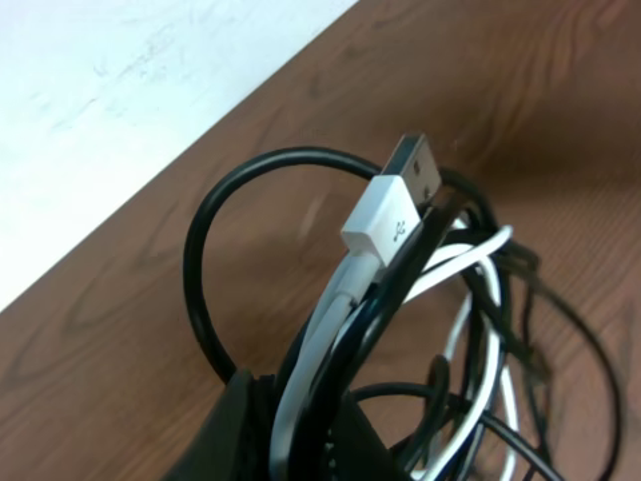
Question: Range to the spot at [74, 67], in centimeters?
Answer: 44.8 cm

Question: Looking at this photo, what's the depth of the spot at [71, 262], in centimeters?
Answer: 54.2 cm

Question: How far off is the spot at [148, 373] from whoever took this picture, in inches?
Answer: 17.4 in

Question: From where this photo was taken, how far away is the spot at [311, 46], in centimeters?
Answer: 68.4 cm

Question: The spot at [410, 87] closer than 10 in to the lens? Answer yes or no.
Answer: No

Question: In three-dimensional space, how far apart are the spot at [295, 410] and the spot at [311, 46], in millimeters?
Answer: 692 mm

